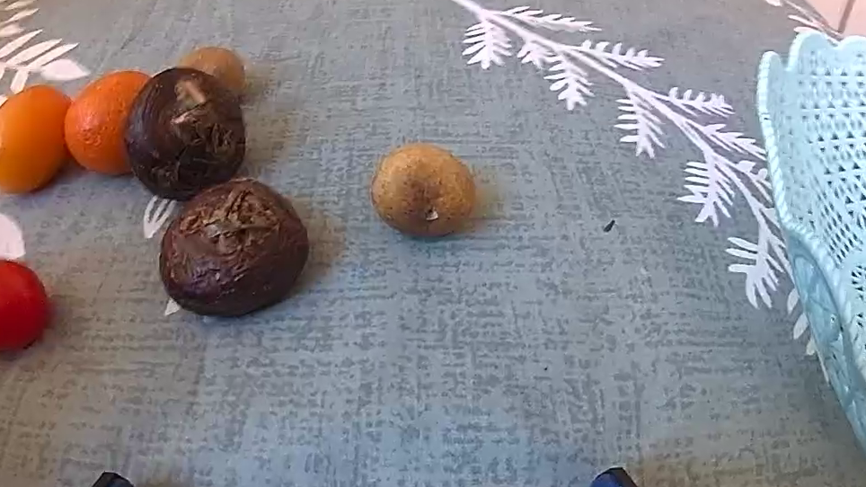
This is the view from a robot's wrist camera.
Q: If you removed whichever of the dark fruit at pixel x=234, y=246 or the tan fruit at pixel x=423, y=188 is further left in the image, which would remain?
A: the tan fruit
Q: Scanning the image column by column from left to right, which do you reach first, the tan fruit at pixel x=423, y=188 or the dark fruit at pixel x=234, y=246?
A: the dark fruit
